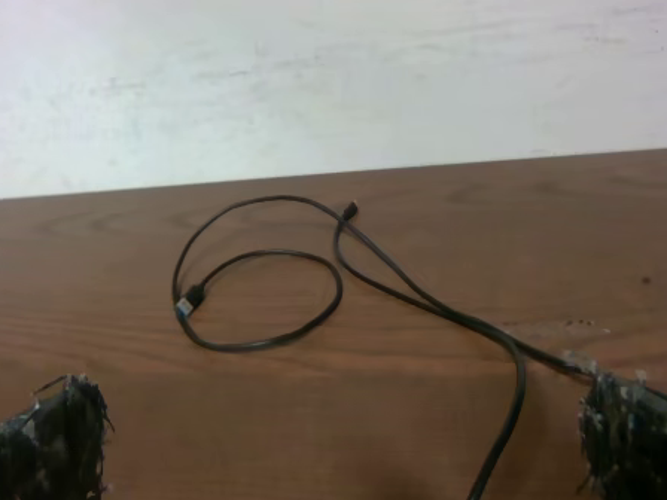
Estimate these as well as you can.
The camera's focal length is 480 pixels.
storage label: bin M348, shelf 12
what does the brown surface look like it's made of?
it looks like wood, or something with a wood-grain finish.
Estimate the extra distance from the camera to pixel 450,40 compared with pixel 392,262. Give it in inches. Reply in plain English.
Pixel 450,40 sits 3.1 inches further back.
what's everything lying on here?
a brown tabletop
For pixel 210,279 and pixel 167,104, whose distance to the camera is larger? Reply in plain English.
That would be pixel 167,104.
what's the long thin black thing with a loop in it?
a usb cable
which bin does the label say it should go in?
bin M348
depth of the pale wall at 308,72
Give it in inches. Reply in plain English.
Around 21.6 inches.
